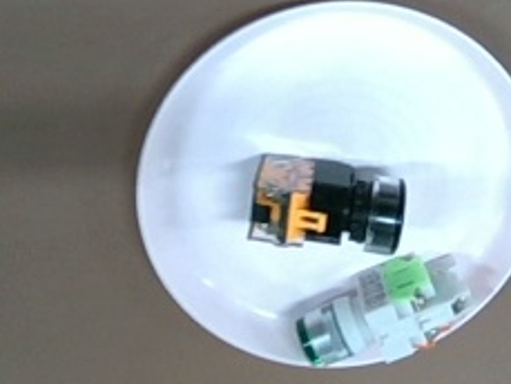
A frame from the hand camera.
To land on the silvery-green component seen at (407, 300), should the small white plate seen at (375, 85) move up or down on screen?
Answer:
down
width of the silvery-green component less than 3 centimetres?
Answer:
No.
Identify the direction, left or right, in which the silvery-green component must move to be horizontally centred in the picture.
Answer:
left
